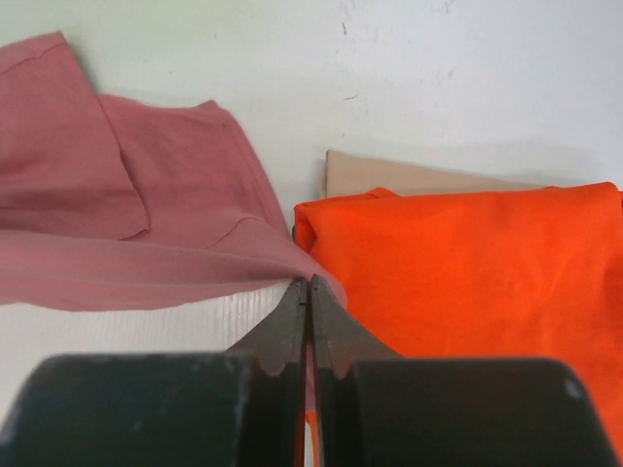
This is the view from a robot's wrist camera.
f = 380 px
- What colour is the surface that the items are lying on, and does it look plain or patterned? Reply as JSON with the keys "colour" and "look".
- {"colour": "white", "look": "plain"}
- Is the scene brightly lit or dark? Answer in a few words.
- Brightly lit
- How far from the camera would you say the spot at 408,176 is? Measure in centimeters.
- about 28.8 cm
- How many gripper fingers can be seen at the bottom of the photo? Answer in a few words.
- Two fingers
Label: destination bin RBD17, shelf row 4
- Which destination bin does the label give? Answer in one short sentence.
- The destination bin is RBD17.
